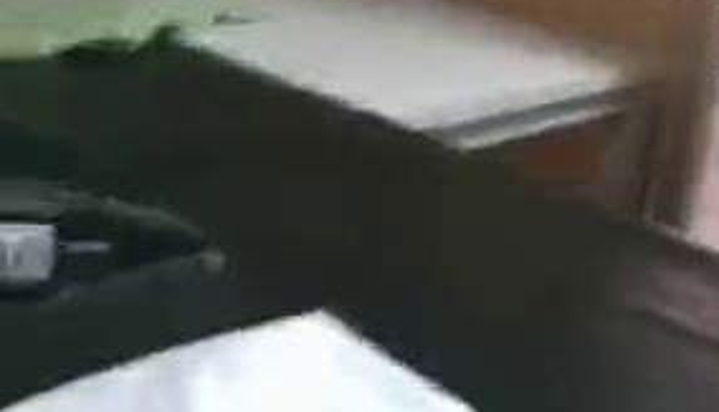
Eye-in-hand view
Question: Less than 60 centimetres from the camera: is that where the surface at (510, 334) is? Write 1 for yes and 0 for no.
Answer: 1

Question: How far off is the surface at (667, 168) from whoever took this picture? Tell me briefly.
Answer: The depth is 107.3 centimetres.

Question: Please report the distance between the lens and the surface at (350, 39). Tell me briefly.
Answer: About 108.2 centimetres.

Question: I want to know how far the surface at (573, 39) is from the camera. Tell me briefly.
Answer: 124.2 centimetres from the camera.

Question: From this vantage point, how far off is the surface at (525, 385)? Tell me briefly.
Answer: Looks like 39.0 centimetres.

